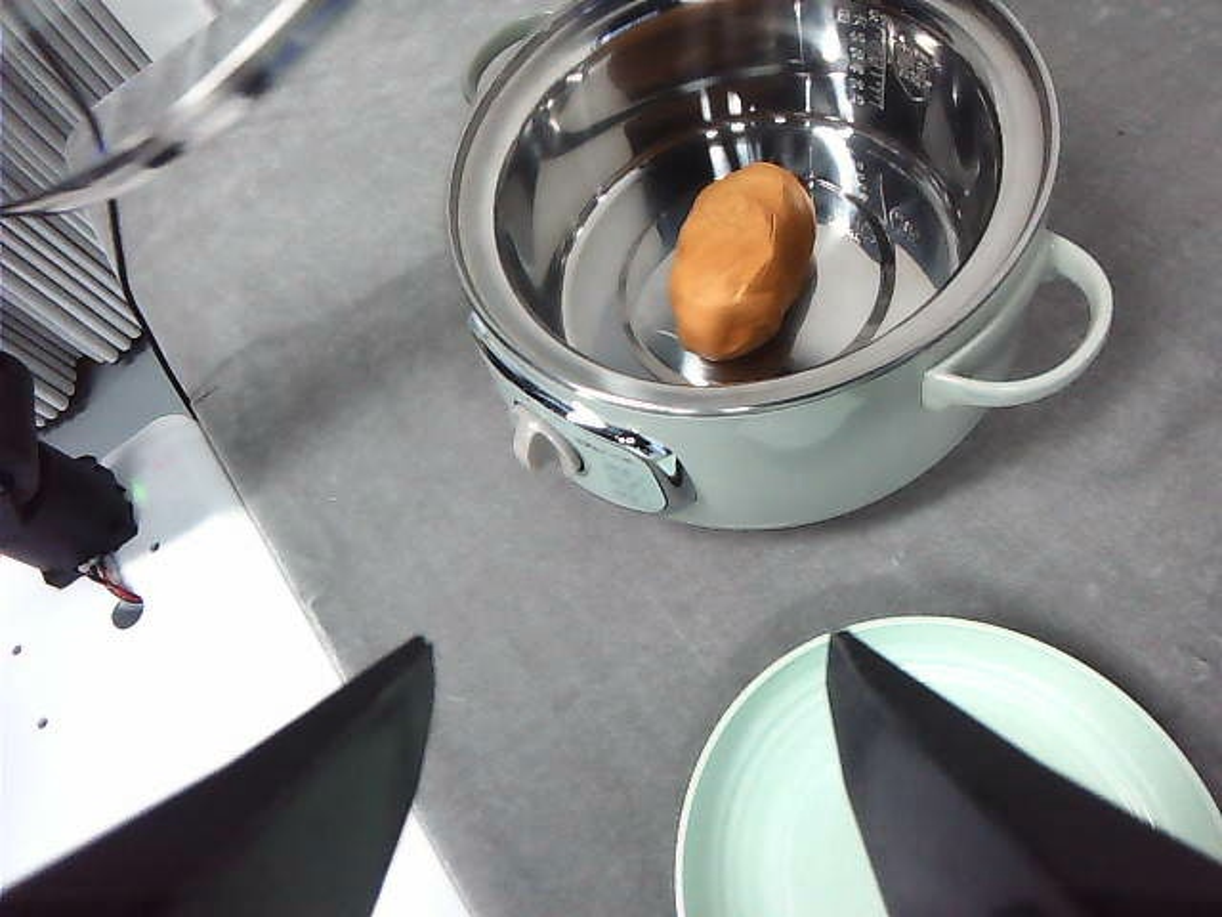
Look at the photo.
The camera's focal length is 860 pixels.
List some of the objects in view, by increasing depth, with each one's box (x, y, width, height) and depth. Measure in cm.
light green plate: [676, 617, 546, 300]; 35.6 cm
orange sweet potato: [668, 162, 147, 199]; 36.3 cm
light green electric pot: [449, 0, 662, 527]; 38.2 cm

